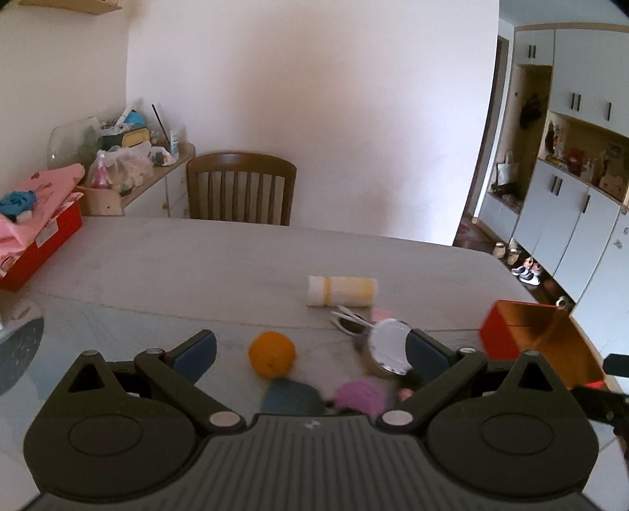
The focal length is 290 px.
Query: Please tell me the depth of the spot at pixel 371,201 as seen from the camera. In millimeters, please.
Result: The camera is 1290 millimeters from the spot at pixel 371,201.
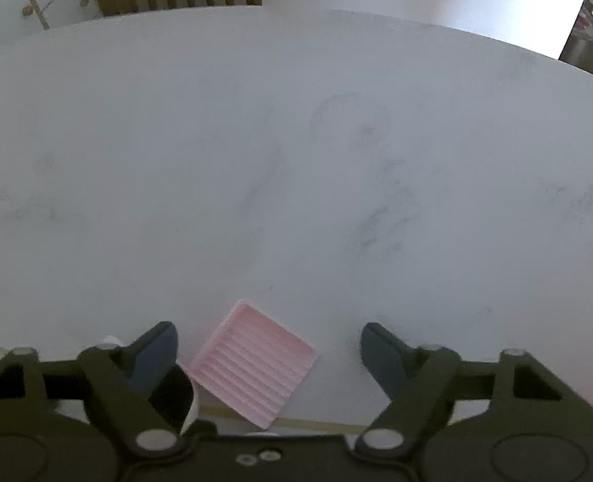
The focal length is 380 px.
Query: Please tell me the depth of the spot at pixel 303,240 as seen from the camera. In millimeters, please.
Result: The camera is 186 millimeters from the spot at pixel 303,240.
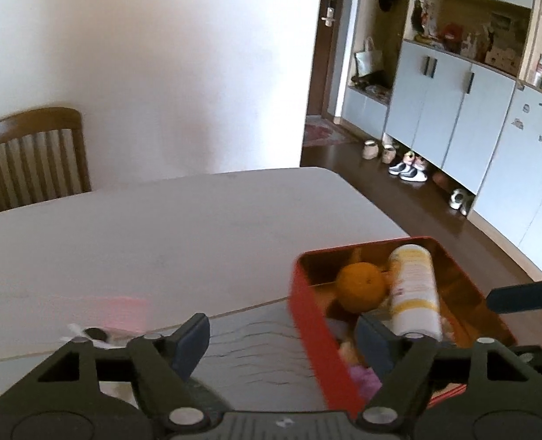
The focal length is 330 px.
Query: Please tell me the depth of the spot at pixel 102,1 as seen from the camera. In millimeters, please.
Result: The camera is 755 millimeters from the spot at pixel 102,1.
